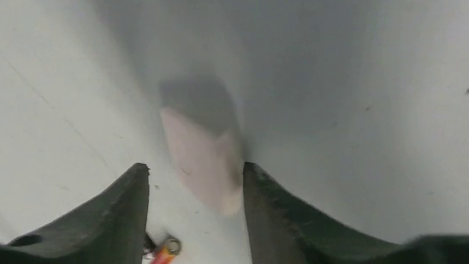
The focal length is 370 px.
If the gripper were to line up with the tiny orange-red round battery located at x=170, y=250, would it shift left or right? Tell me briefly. The tiny orange-red round battery located at x=170, y=250 is positioned to the gripper's left.
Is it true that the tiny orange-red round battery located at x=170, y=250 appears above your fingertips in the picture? No.
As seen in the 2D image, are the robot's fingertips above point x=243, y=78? No.
